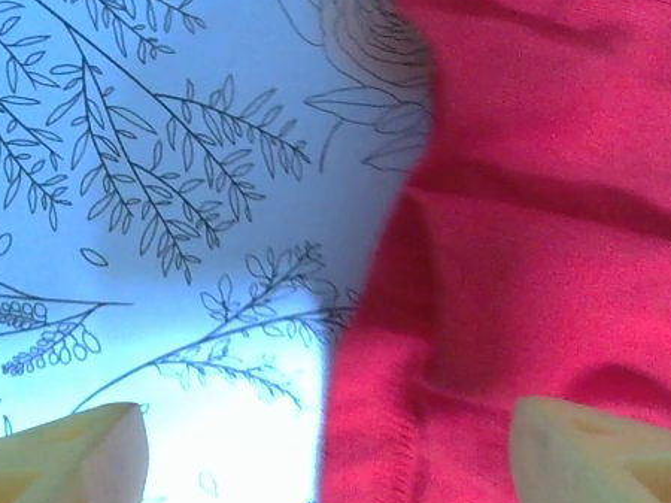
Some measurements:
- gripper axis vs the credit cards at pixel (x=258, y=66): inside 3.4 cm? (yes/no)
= not in this picture
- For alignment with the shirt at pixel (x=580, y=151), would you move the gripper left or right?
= right
